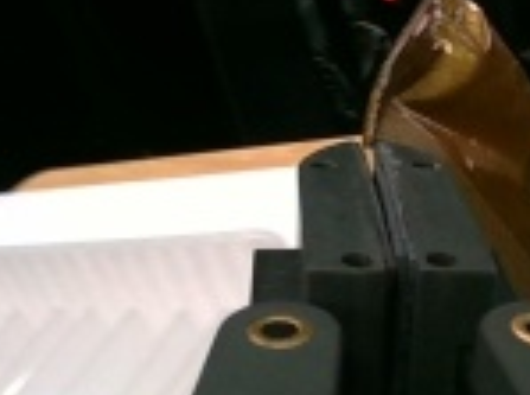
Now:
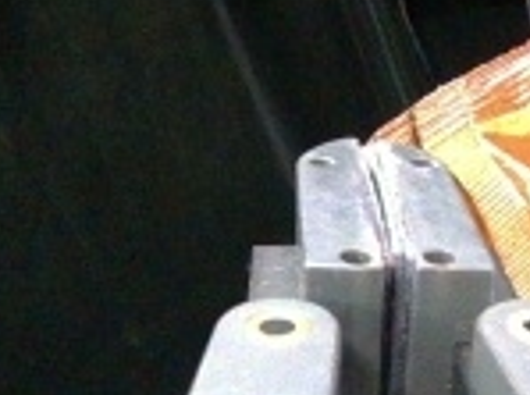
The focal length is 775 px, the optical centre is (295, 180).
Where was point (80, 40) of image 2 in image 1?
out of view
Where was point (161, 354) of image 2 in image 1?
out of view
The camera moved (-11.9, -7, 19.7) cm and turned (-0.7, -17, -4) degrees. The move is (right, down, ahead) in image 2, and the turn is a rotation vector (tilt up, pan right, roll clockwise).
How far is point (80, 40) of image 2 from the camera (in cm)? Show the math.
In image 1: out of view, so can't triangulate
Depth ≈ 115.0 cm
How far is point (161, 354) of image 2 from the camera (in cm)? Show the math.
In image 1: out of view, so can't triangulate
Depth ≈ 123.4 cm
